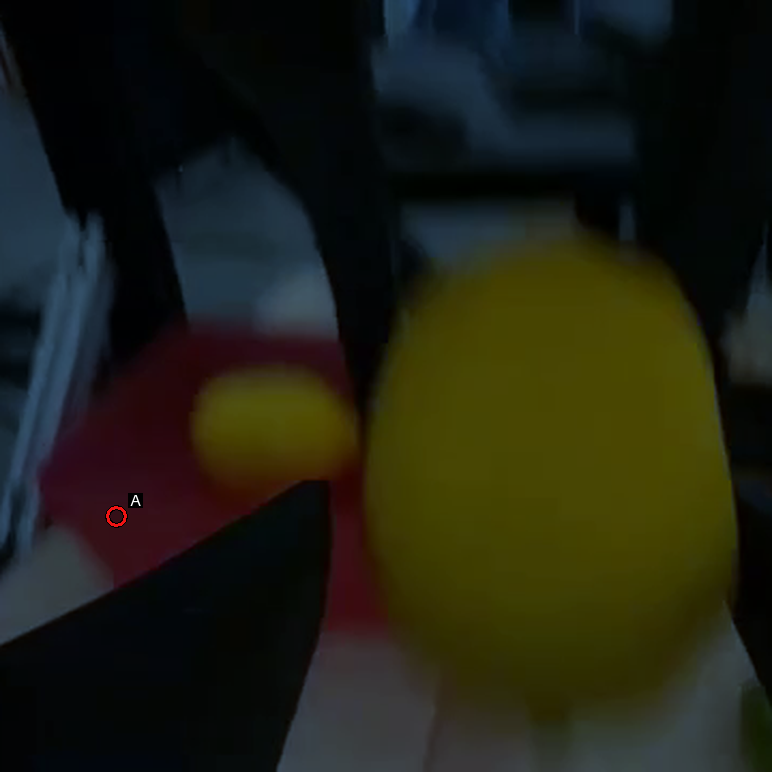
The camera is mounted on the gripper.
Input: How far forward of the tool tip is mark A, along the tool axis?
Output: Approx. 4.6 inches.
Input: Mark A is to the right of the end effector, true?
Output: Nope.
